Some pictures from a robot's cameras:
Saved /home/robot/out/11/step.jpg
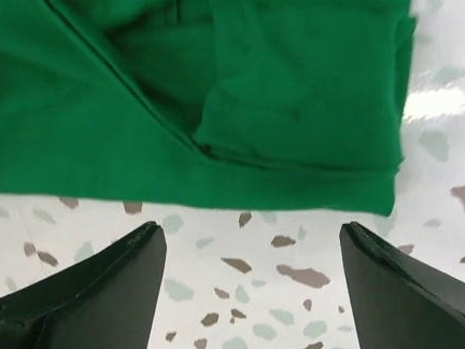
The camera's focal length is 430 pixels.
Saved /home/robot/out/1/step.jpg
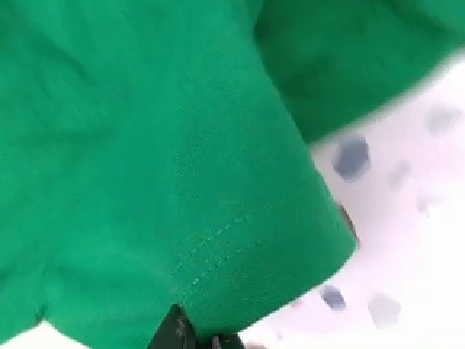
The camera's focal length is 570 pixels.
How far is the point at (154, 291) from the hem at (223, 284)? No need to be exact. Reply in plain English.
The vector from the point at (154, 291) to the hem at (223, 284) has a length of 10 cm.

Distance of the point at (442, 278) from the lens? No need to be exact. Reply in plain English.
The scene depth at the point at (442, 278) is 22 cm.

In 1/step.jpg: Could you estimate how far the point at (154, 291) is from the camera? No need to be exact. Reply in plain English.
The depth of the point at (154, 291) is 22 cm.

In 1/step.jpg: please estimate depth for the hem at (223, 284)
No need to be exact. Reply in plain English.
The distance from the camera to the hem at (223, 284) is 13 cm.

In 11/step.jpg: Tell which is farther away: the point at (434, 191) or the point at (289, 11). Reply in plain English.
Between the point at (434, 191) and the point at (289, 11), the one lying at greater depth is the point at (434, 191).

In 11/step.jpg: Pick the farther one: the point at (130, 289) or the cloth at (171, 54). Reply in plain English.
Given the point at (130, 289) and the cloth at (171, 54), the farther one from the lens is the cloth at (171, 54).

